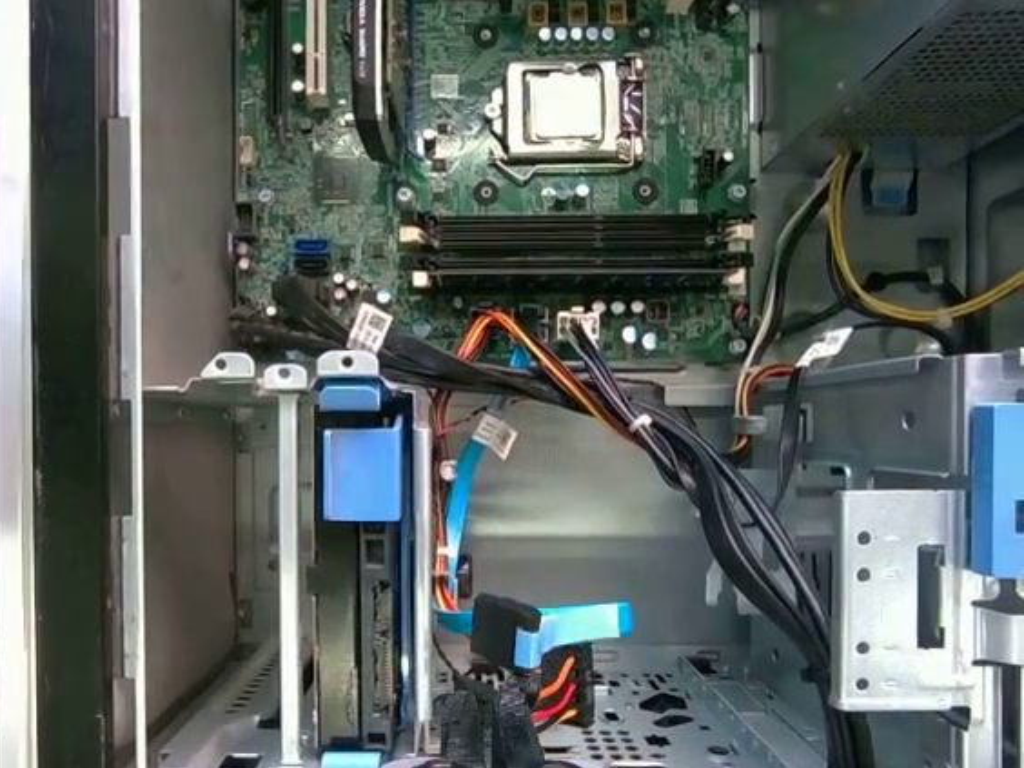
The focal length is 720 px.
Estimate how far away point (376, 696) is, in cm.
21.1
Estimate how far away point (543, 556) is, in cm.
36.1
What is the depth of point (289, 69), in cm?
33.9
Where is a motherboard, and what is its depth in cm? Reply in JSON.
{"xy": [452, 157], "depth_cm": 34.1}
